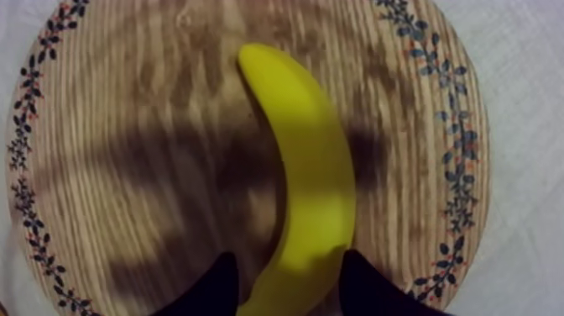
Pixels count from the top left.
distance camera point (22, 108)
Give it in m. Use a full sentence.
From where the picture was taken, point (22, 108) is about 0.178 meters away.

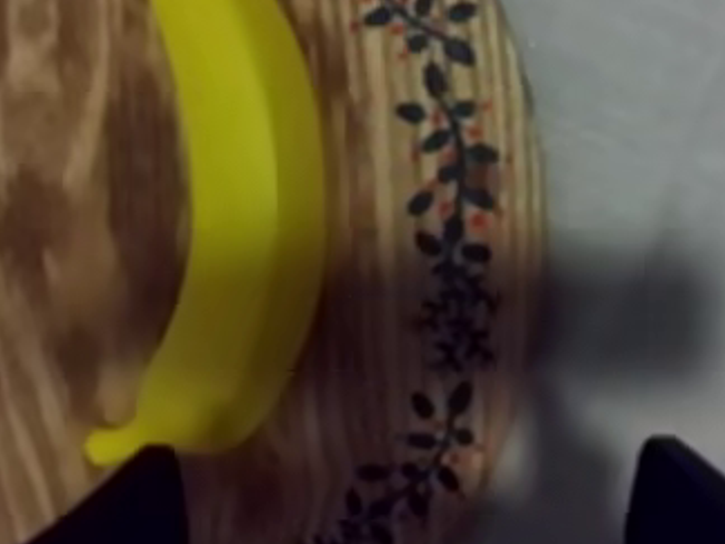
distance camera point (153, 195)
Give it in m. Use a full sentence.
From where the picture was taken, point (153, 195) is about 0.245 meters away.

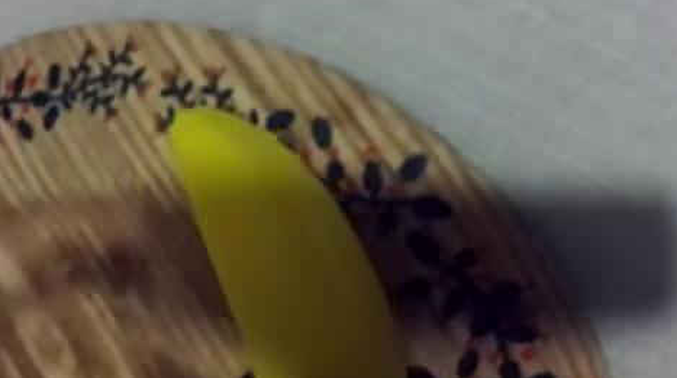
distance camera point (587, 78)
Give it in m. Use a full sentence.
From where the picture was taken, point (587, 78) is about 0.134 meters away.

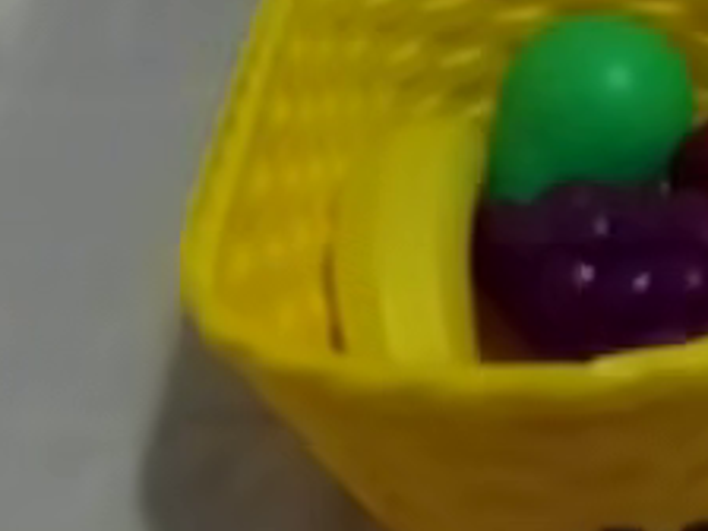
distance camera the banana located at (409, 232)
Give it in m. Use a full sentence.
From where the picture was taken, the banana located at (409, 232) is about 0.358 meters away.

